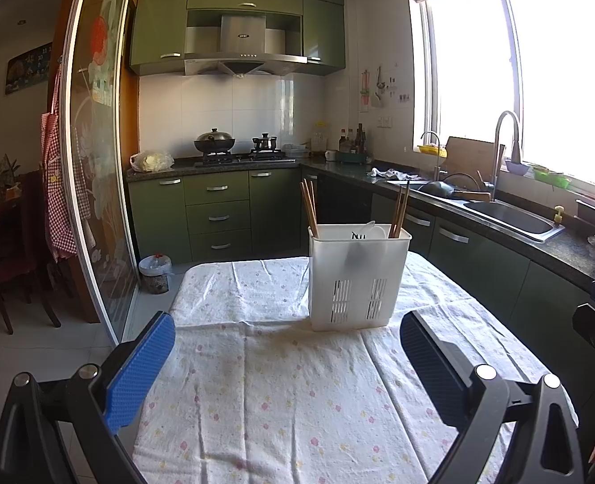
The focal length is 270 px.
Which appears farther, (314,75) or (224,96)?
(314,75)

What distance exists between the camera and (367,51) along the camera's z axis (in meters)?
1.78

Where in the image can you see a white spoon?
(367, 228)

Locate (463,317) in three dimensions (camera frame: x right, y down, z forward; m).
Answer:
(0.310, 0.140, 0.429)

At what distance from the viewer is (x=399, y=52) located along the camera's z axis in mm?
1494

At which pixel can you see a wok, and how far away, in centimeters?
(215, 139), 187.1 centimeters

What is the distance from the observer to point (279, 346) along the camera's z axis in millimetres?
384

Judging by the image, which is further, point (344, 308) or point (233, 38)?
point (233, 38)

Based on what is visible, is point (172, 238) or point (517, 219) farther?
point (172, 238)

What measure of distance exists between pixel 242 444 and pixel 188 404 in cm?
8.7

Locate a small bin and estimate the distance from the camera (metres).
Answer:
[154,273], 1.658 metres

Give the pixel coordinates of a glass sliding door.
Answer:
(98,170)

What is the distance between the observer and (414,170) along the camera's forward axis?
162.5 cm

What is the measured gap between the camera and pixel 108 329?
1.00 meters

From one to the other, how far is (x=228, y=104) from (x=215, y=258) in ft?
4.39

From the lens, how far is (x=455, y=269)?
831 millimetres

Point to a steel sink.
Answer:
(506, 216)

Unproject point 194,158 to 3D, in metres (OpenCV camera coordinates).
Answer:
(-0.855, -0.697, 2.102)

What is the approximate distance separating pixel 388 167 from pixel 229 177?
1.13m

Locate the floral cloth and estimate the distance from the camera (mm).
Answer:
(290, 393), 303 mm

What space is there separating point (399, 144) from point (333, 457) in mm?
1901

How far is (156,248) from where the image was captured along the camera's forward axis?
72.24 inches

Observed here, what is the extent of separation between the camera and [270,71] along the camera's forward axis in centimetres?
207.3
